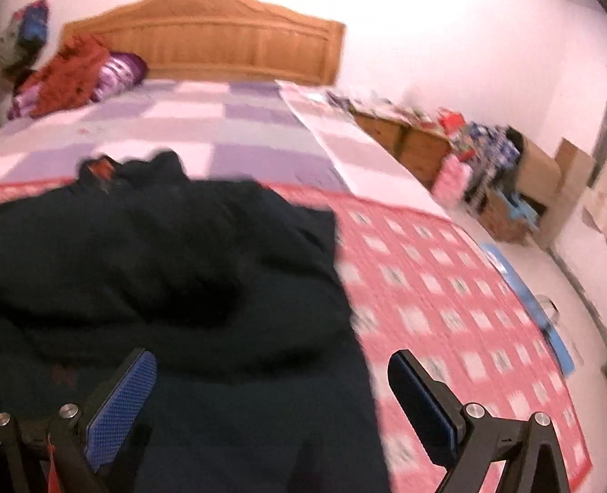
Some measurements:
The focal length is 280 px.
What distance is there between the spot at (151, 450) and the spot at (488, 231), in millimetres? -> 2590 mm.
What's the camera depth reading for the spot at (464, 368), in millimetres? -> 290 mm.
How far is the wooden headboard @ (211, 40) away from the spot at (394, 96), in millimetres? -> 1383 mm.
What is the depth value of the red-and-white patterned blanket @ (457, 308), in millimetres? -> 384 mm.
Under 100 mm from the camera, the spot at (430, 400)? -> Yes.
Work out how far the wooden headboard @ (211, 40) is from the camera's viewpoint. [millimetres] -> 1394 mm.
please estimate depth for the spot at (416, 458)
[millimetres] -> 191 mm.
